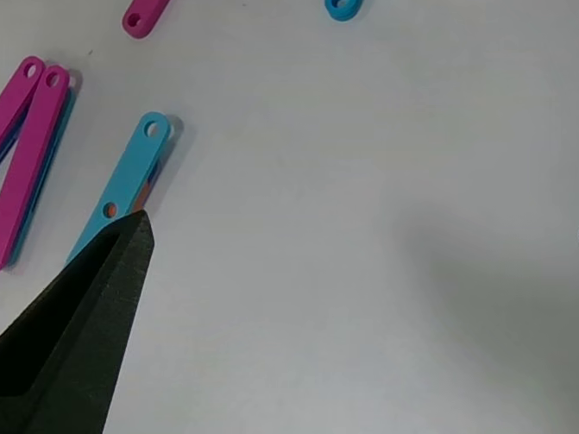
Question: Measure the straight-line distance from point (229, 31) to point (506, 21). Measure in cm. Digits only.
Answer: 15.0

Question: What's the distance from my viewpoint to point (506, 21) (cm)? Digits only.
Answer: 27.2

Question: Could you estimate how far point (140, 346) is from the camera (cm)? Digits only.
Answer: 30.1

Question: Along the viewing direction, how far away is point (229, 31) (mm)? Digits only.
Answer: 328

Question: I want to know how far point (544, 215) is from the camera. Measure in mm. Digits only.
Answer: 245

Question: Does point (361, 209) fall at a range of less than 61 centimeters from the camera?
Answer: yes

